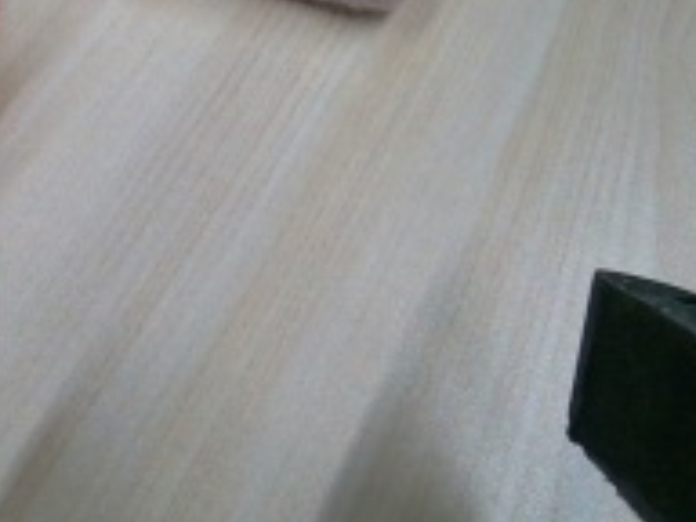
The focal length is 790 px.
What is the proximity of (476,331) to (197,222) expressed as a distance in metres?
0.050

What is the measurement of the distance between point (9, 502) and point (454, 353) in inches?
2.89

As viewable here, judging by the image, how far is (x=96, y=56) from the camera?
14.4cm

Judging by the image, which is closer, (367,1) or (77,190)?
(77,190)

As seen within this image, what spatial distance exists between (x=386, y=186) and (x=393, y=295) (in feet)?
0.070

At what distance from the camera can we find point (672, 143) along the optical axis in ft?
0.536

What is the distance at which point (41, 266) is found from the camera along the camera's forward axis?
123mm

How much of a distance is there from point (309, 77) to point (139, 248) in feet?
0.160

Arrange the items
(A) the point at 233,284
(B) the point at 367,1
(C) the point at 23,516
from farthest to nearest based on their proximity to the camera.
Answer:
(B) the point at 367,1 > (A) the point at 233,284 > (C) the point at 23,516

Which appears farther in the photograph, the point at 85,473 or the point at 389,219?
the point at 389,219

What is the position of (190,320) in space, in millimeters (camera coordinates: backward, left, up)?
(-125, 26, -10)

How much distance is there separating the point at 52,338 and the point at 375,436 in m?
0.053

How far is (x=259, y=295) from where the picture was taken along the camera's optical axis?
13.0cm

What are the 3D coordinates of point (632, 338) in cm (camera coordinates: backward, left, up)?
(-9.1, -3.0, -0.8)

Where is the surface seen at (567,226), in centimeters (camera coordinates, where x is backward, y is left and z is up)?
(-15.0, -3.8, 0.6)

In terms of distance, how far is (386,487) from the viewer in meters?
0.121

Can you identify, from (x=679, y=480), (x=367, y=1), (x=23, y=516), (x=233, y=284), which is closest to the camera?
(x=679, y=480)

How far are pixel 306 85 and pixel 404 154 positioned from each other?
23 mm

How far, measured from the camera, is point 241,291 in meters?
0.129

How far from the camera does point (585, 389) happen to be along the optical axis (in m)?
0.099

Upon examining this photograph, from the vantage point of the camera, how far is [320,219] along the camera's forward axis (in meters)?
0.139

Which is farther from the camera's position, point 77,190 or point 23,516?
point 77,190

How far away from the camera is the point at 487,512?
0.123 m
